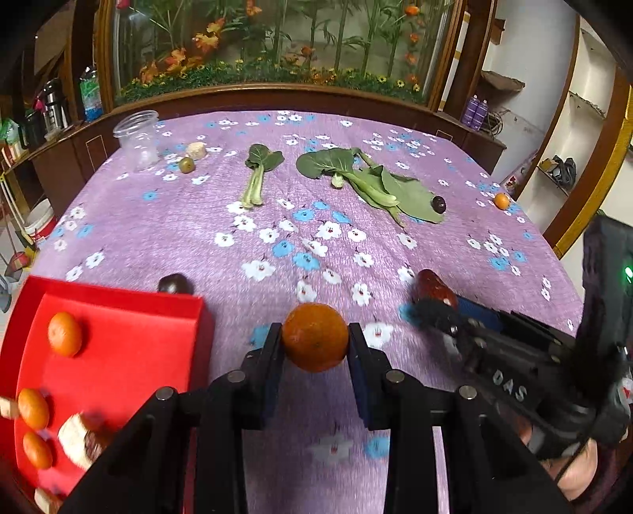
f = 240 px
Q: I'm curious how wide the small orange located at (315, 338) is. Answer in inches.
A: 1.2 inches
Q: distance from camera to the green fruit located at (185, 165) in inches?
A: 11.1 inches
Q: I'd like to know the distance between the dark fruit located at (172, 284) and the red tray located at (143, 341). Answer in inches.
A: 2.0 inches
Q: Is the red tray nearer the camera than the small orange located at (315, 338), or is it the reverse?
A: The small orange
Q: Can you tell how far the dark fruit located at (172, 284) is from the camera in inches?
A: 6.4 inches
